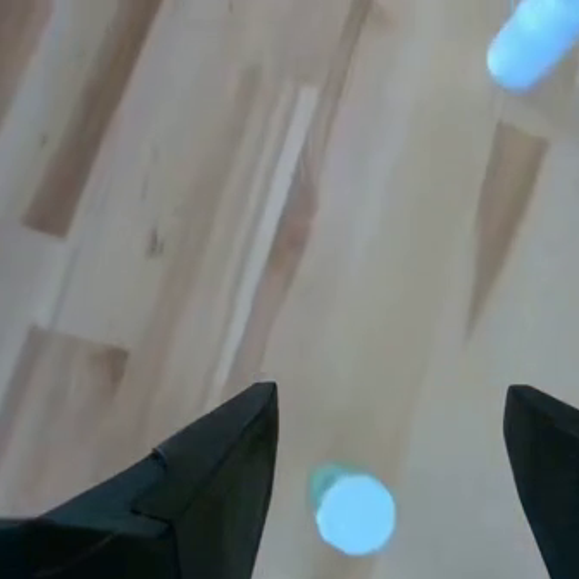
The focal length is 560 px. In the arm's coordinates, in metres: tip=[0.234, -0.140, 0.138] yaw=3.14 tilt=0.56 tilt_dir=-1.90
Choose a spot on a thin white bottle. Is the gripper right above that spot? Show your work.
Thin white bottle: at (545, 28)
Spot straight below the gripper: (310, 413)
Gap right in the image ≈ 0.101 m
Gap up in the image ≈ 0.174 m
Image right, in the arm's axes = (cos(yaw), sin(yaw)) = (cos(3.14), sin(3.14)) = (-1.000, 0.002)
Image up, in the arm's axes = (-sin(yaw), cos(yaw)) = (-0.002, -1.000)
Move = gap right × image right + gap up × image up = 0.101 × (-1.000, 0.002) + 0.174 × (-0.002, -1.000) = (-0.101, -0.174) m
Goal = tip + move = (0.234, -0.140) + (-0.101, -0.174) = (0.133, -0.314) m
Distance to move = √((-0.101)² + (-0.174)²) = 0.201 m
Lined up (within 0.02 m)? 0.201 ≥ 0.02, so no
